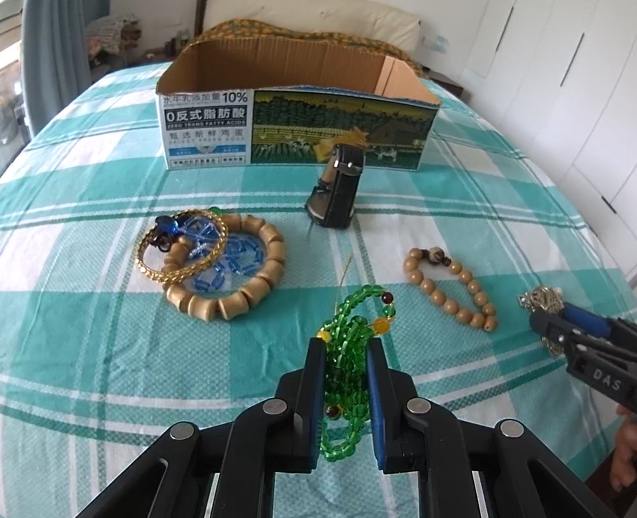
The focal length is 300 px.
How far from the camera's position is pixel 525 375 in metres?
0.17

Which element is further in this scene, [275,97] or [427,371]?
[275,97]

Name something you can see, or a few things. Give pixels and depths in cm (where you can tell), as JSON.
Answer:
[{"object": "cardboard box", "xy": [296, 125], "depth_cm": 26.3}, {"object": "green bead necklace", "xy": [354, 338]}]

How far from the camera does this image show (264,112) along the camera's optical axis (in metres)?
0.25

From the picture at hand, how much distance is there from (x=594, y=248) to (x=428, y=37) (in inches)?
105.78

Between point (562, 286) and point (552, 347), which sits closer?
point (552, 347)

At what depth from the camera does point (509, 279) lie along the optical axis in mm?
236

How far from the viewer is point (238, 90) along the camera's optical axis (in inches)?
8.84

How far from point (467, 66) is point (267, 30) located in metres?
1.88

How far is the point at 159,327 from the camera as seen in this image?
165mm

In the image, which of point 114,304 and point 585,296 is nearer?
point 114,304

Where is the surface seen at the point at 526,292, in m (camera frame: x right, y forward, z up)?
(0.184, 0.226, -0.028)

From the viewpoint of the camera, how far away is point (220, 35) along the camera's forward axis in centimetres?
155.3

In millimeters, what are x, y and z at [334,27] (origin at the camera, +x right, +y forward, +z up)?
(77, 1793, 1721)

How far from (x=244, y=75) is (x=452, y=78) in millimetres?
2854

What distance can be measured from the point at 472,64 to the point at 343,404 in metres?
3.14

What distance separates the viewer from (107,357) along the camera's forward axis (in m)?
0.14

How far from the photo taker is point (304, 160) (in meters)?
0.30
